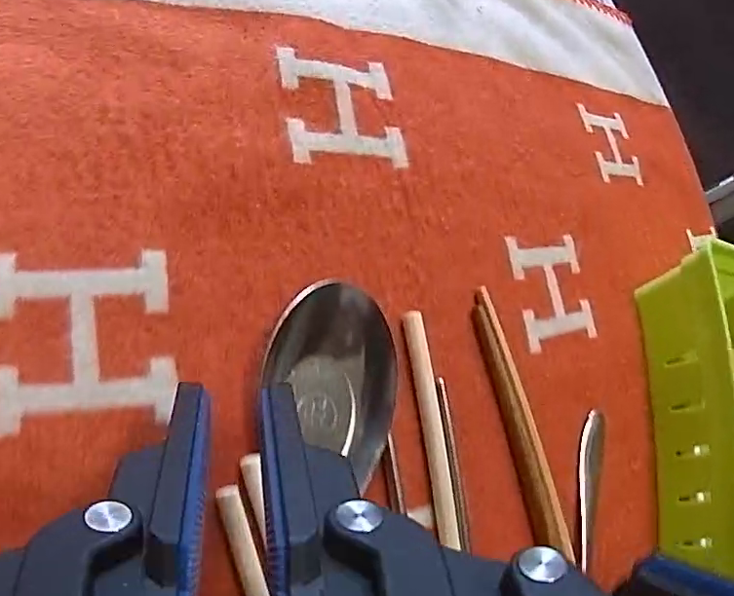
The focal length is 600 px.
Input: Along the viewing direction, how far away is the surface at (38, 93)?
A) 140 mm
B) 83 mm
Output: A
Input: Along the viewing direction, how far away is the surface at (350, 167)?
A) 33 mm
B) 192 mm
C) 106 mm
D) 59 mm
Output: B
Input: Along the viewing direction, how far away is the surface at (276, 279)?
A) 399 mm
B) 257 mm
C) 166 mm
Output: C
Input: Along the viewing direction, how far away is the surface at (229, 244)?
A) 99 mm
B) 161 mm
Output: B
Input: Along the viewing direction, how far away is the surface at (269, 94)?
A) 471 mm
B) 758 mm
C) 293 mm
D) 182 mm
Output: D
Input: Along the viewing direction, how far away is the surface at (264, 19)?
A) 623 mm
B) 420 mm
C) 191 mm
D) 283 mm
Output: C
